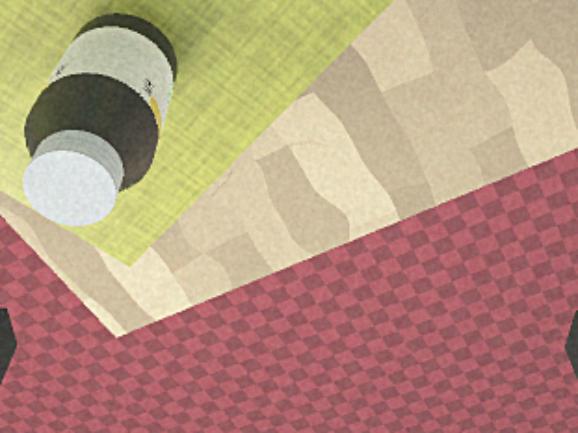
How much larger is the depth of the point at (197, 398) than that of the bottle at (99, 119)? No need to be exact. About 115 cm
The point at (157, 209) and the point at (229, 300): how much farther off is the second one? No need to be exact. About 88 cm
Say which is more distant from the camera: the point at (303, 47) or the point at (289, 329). The point at (289, 329)
